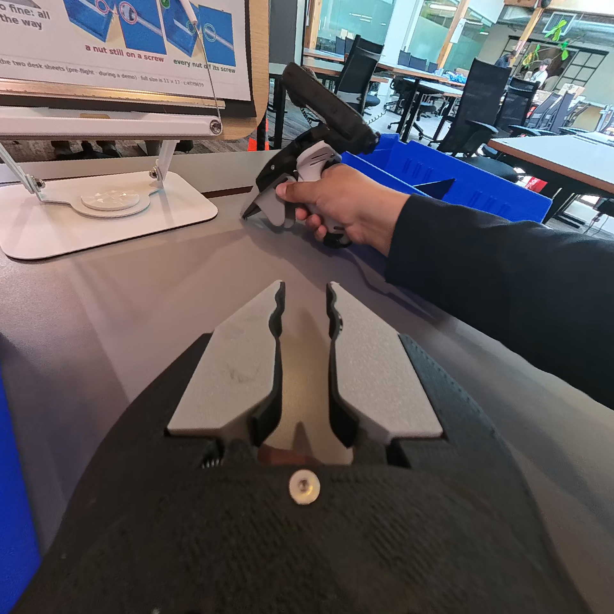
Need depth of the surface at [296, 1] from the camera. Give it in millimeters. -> 609 millimeters
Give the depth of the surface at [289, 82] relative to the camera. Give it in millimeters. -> 283 millimeters
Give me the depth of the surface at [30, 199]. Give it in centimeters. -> 31.1 centimeters
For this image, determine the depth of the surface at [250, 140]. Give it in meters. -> 1.692 meters
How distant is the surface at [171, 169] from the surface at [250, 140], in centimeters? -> 152.2 centimeters
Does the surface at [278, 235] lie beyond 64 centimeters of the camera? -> No
